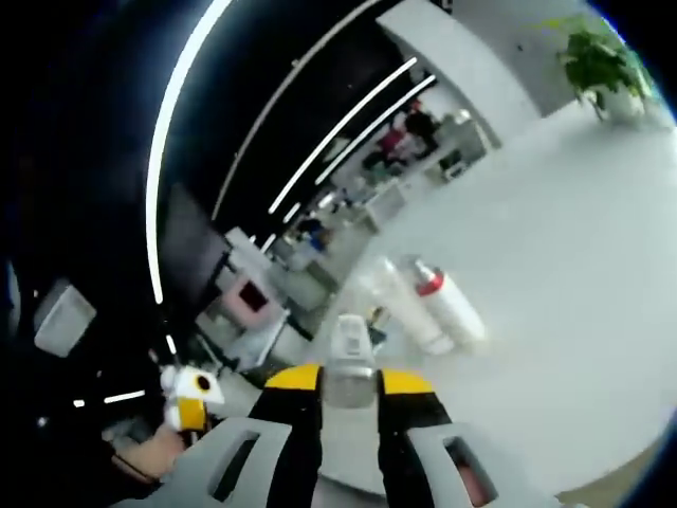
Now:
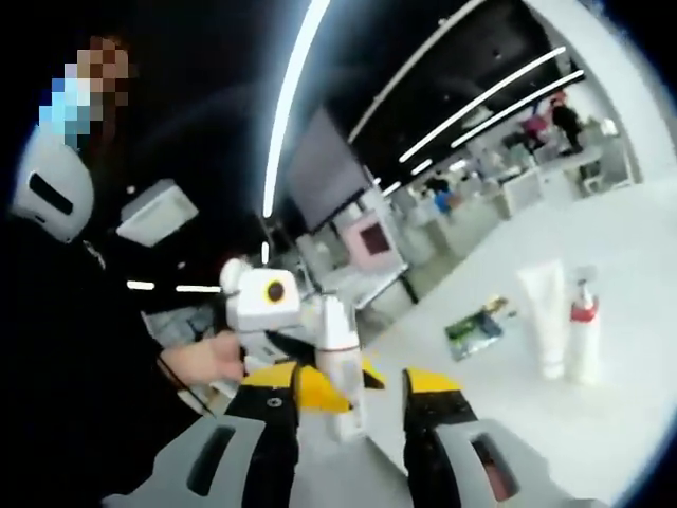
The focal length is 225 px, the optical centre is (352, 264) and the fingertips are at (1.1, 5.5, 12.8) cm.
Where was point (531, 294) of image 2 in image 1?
[376, 293]
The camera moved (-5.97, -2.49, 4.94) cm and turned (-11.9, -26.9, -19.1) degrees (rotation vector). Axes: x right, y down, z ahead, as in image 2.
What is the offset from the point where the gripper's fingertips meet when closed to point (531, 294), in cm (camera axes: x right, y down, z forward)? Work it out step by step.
Same point in image 1: (376, 293)
Lens distortion: too large to triangulate
Depth by eye ≈ 20.5 cm
Right of the camera ≈ 21.6 cm
Down from the camera ≈ 3.6 cm
From the fingertips = (right, down, depth) - fingertips = (21.6, 3.6, 20.5) - (1.1, 5.5, 12.8) = (20.5, -1.9, 7.7) cm
Between the fingers? no
